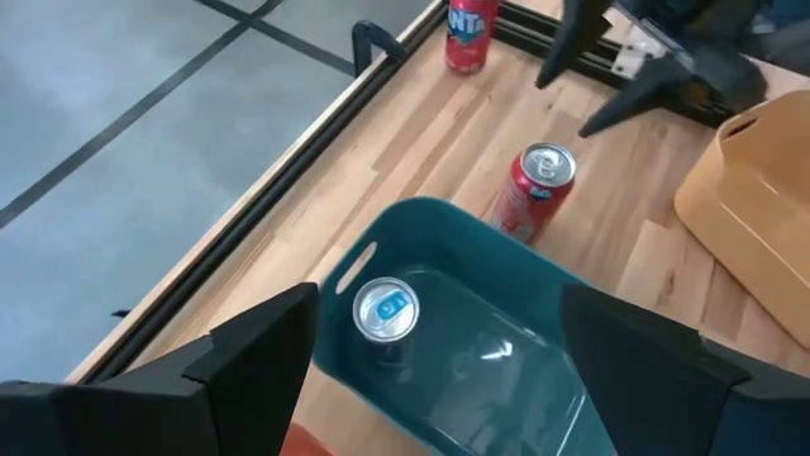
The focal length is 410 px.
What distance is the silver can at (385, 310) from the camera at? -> 32.0 cm or so.
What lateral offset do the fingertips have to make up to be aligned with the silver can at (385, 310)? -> It's 2.8 cm left.
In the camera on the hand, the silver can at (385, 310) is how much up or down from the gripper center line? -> A correction of 11.2 cm down.
